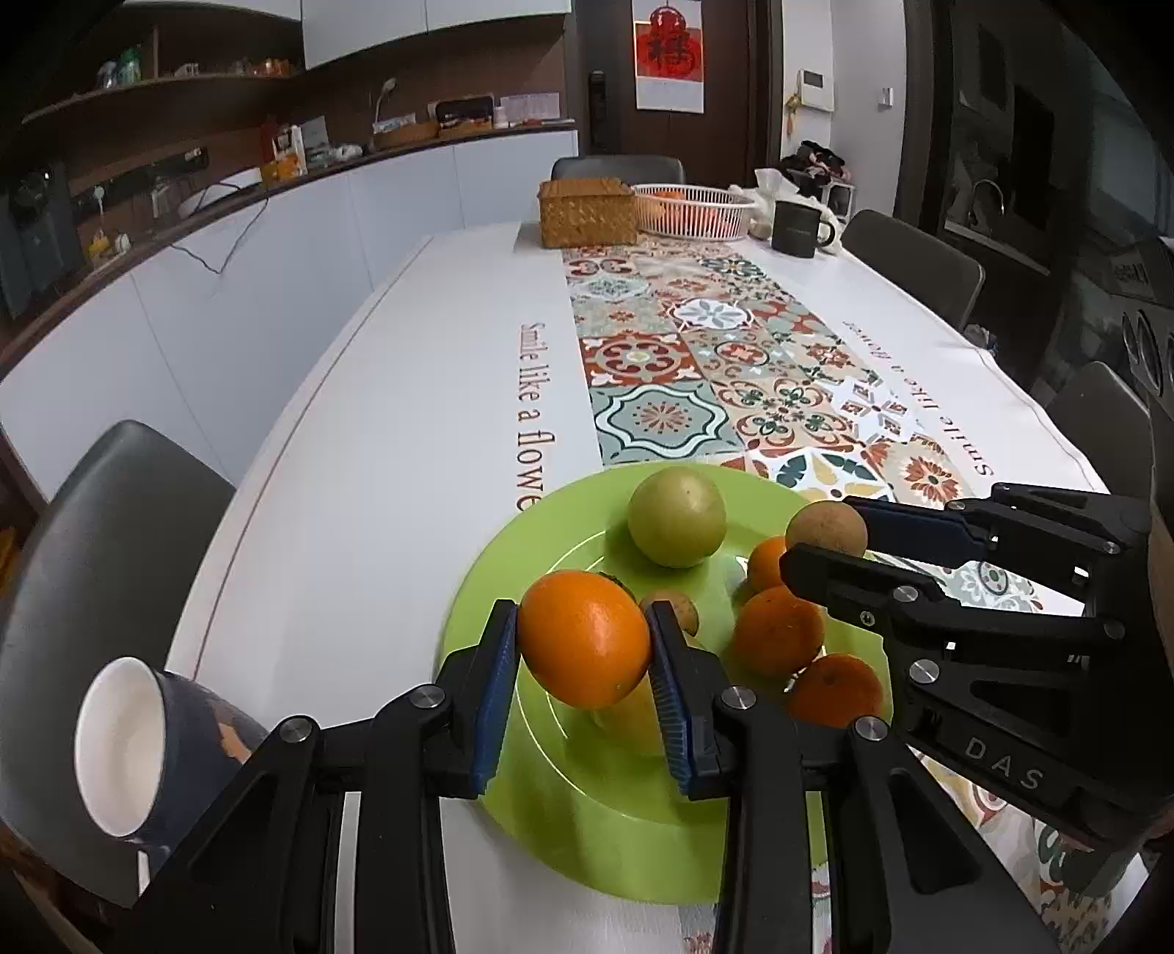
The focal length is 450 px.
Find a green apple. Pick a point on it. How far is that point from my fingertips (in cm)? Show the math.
Where the fingertips would meet: pixel (581, 616), depth ≈ 13.1 cm
Green apple: pixel (677, 518), depth ≈ 19.9 cm
Ahead = object depth - fingertip depth = 19.9 - 13.1 = 6.8 cm
Right of the fingertips ≈ 4.3 cm
Down from the fingertips ≈ -2.6 cm
Straight-line distance = sqrt(ahead^2 + right^2 + down^2) = sqrt(6.8^2 + 4.3^2 + (-2.6)^2) = 8.5 cm
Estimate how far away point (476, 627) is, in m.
0.193
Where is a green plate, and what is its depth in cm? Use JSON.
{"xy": [587, 828], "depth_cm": 13.4}
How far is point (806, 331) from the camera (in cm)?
43.1
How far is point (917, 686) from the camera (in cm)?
6.5
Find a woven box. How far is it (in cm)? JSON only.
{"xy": [587, 213], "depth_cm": 61.9}
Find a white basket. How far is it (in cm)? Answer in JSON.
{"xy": [693, 208], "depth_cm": 63.5}
